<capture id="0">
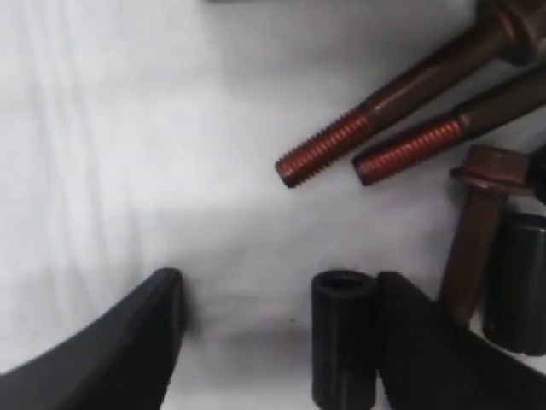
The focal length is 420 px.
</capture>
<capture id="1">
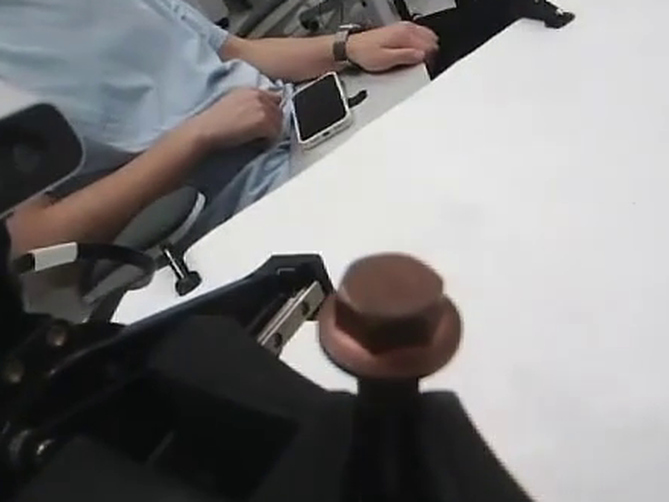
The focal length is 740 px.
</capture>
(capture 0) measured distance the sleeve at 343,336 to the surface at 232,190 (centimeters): 5
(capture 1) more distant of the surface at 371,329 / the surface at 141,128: surface at 141,128
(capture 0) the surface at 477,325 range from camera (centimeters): 12
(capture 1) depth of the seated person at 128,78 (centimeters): 107
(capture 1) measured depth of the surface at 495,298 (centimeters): 45
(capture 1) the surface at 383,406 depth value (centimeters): 11
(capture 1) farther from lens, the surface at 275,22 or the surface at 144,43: surface at 275,22
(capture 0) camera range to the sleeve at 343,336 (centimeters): 11
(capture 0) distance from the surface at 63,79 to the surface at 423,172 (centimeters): 10
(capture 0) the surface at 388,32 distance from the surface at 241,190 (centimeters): 6
